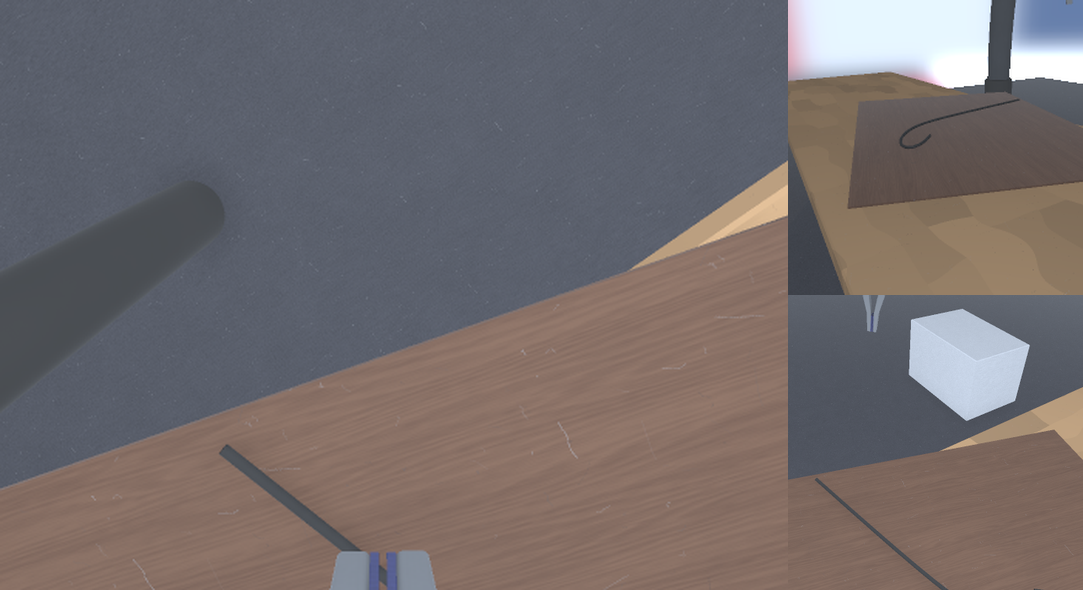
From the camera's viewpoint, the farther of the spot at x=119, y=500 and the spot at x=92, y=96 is the spot at x=92, y=96.
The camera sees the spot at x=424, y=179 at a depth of 1.15 m.
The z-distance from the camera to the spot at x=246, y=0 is 1.10 m.
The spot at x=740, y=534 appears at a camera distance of 0.36 m.
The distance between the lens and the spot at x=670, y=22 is 1.08 m.
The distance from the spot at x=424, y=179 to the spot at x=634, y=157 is 0.27 m.
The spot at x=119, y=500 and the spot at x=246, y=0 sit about 0.86 m from each other.
